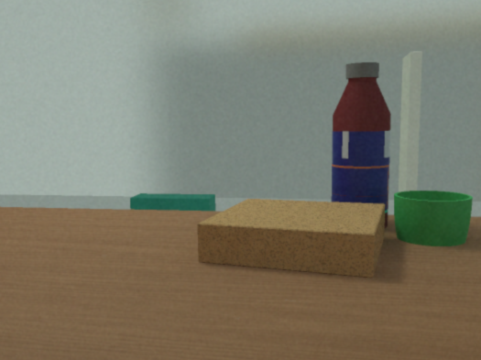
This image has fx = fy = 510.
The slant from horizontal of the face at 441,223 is 85°.
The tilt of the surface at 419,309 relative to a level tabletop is 0°.
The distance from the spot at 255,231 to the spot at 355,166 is 6.1 inches.
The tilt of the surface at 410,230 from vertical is 8°.
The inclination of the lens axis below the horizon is 7°.
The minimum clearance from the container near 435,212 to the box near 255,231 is 0.3 inches.
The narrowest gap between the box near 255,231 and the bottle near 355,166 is 0.8 inches.
